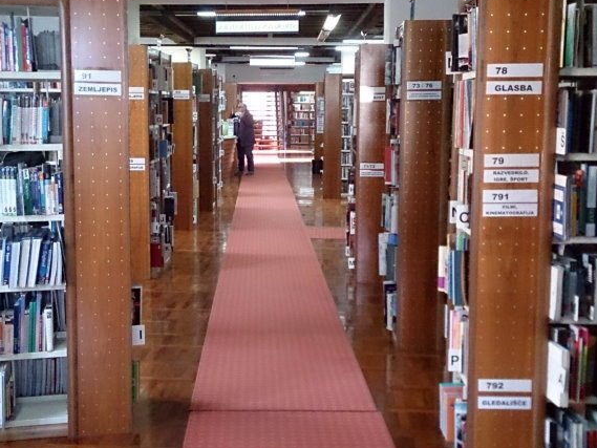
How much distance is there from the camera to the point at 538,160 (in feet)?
12.7

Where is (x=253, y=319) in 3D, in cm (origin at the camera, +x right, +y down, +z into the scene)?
(-37, 79, 715)

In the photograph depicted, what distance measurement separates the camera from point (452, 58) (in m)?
4.62

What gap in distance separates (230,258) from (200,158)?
13.8 feet

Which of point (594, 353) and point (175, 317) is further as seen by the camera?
point (175, 317)

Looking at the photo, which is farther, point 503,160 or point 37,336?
point 37,336

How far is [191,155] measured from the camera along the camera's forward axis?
1171cm

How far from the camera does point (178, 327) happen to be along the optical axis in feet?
22.7

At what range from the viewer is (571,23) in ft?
12.7

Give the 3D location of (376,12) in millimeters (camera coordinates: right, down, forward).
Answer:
(1227, -3366, 13980)

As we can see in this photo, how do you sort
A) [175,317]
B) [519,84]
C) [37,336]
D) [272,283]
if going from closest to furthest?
[519,84] < [37,336] < [175,317] < [272,283]

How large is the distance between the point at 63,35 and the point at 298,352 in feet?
9.55

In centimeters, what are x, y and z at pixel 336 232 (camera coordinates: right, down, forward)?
(52, 12, 1211)

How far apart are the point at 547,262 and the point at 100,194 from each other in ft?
7.32

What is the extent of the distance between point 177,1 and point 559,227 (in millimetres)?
7755

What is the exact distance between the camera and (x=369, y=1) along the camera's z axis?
10761mm

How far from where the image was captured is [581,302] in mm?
3918

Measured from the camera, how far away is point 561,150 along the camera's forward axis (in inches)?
150

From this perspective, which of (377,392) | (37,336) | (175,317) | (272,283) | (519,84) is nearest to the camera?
(519,84)

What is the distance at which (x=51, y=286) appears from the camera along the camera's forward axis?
449 centimetres

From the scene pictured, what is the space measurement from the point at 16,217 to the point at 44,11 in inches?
43.4

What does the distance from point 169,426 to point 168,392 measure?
568 millimetres
